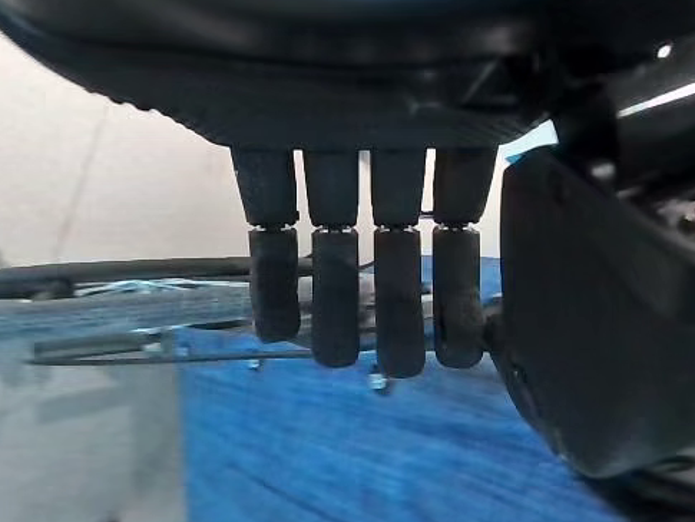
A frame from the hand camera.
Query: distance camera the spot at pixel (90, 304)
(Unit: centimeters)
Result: 24.2
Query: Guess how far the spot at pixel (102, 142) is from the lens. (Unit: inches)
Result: 26.9
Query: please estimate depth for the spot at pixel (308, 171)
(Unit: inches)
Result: 4.7
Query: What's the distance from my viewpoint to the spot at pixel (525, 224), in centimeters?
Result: 6.3
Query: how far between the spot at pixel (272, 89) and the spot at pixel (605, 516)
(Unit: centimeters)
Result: 12.6
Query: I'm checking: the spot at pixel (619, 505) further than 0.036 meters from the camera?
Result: yes
